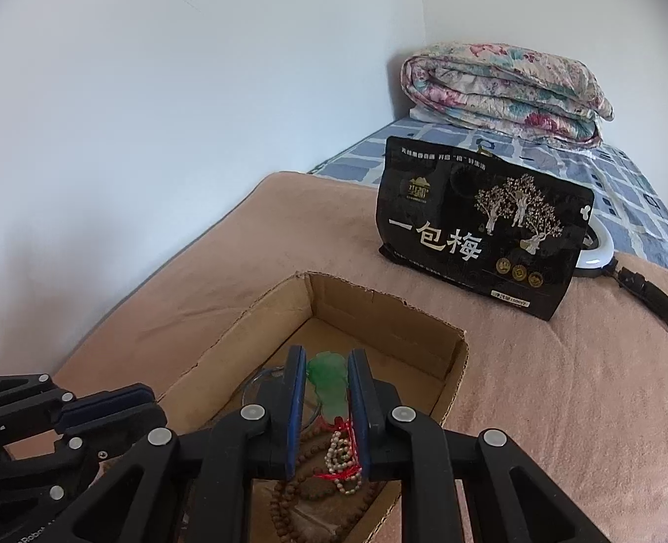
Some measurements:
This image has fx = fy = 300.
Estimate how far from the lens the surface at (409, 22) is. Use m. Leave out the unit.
0.916
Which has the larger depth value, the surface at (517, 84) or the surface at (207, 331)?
surface at (517, 84)
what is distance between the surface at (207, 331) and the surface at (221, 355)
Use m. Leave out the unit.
0.097
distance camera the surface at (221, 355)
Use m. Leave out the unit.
0.237
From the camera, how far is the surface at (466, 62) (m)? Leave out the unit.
0.725
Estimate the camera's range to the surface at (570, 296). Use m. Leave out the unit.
0.299
